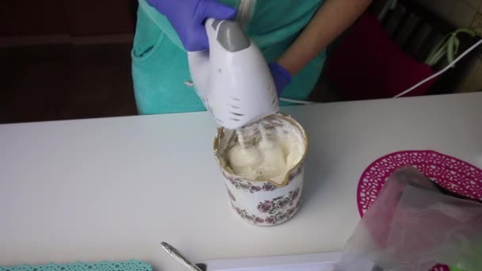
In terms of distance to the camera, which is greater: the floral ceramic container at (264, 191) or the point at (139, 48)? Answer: point at (139, 48)
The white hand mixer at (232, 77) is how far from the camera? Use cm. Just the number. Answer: 76
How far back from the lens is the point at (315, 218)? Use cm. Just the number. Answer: 97
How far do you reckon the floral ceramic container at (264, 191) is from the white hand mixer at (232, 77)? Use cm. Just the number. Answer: 20
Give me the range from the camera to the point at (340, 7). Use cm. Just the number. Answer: 105
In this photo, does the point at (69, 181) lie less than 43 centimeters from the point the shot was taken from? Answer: no
